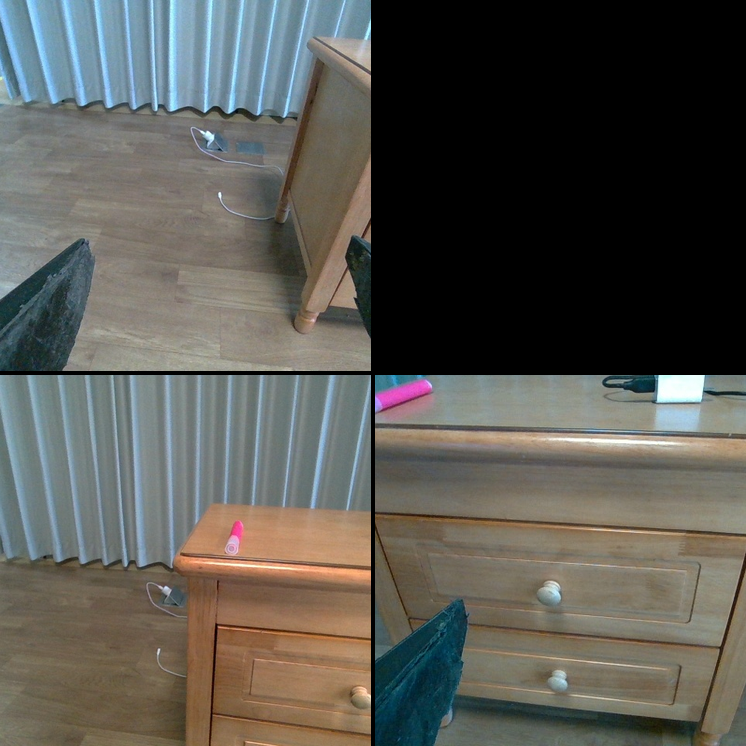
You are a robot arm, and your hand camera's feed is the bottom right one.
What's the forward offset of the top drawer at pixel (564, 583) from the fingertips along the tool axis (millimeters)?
Approximately 233 millimeters
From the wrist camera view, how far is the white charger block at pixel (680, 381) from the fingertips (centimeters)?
Approximately 33 centimeters
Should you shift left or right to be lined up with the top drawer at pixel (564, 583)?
Left
